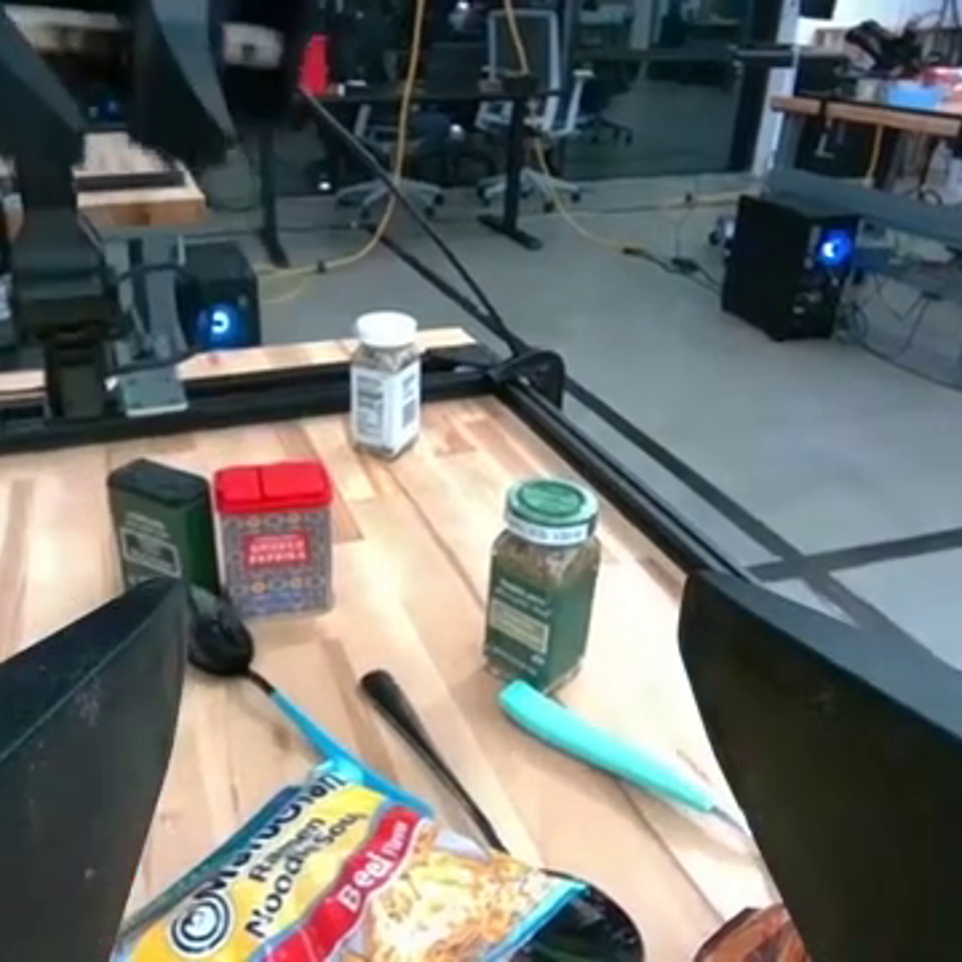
To face the ramen packet head-on, the arm should shift in its camera frame down.
The left/right displacement of the ramen packet relative to the tool tip is twenty-one millimetres to the left.
In the pointing direction, the distance still to close between the jaws and the ramen packet is one hundred thirty-six millimetres.
